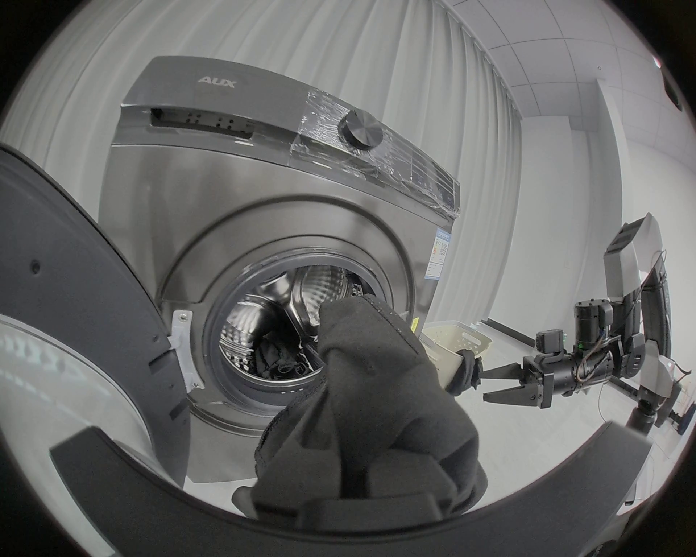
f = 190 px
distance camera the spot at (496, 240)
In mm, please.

I'd say 1574 mm.

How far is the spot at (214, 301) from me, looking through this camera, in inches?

Maybe 8.0 in.

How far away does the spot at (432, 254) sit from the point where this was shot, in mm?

Roughly 379 mm.

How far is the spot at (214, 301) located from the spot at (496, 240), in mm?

About 2188 mm.

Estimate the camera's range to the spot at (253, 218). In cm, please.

I'd estimate 20.0 cm.

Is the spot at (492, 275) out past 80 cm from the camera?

yes

